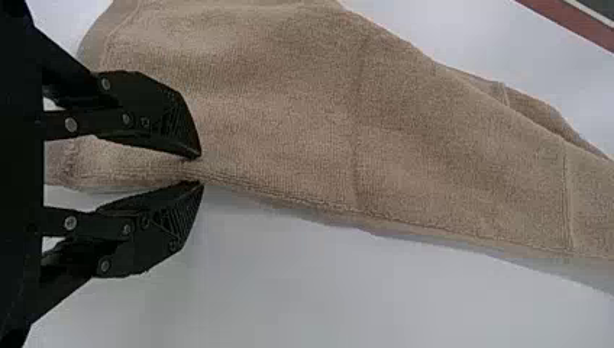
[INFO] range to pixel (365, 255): 21.7 cm
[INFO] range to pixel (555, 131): 31.3 cm
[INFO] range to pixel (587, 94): 38.7 cm
